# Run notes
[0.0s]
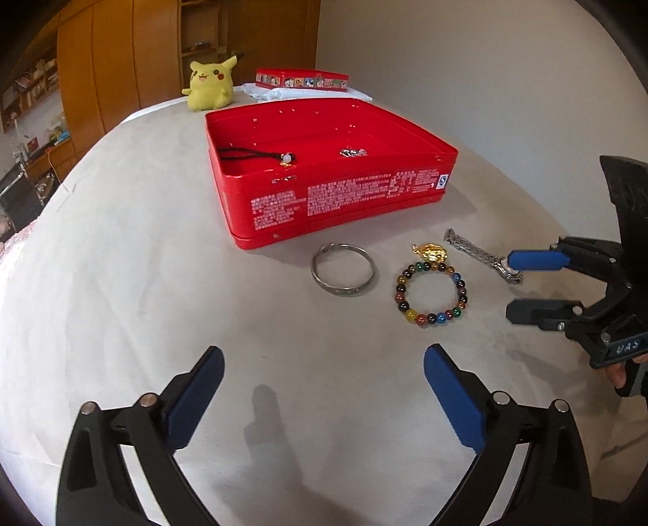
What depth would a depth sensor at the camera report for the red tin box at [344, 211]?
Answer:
Around 21.1 cm
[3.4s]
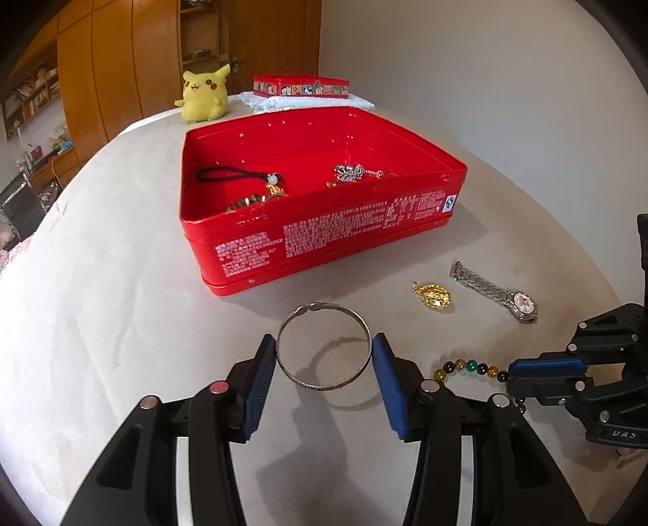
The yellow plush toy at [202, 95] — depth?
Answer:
Around 42.9 cm
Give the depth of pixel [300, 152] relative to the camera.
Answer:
Around 33.0 cm
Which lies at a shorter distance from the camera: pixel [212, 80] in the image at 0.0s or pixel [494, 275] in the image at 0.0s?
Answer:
Pixel [494, 275] in the image at 0.0s
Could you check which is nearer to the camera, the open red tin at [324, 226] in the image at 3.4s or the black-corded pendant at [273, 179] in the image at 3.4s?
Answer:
The open red tin
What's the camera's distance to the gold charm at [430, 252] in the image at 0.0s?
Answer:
Around 20.3 cm
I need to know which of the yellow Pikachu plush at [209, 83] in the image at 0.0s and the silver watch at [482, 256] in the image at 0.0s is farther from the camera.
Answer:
The yellow Pikachu plush
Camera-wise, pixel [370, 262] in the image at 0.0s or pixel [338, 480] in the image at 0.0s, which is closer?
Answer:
Pixel [338, 480] in the image at 0.0s
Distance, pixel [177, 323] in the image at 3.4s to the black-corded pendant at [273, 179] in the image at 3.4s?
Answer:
Around 17.8 cm
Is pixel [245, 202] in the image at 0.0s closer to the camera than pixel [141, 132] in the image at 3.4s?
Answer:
Yes
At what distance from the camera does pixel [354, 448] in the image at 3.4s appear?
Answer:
Around 10.8 cm
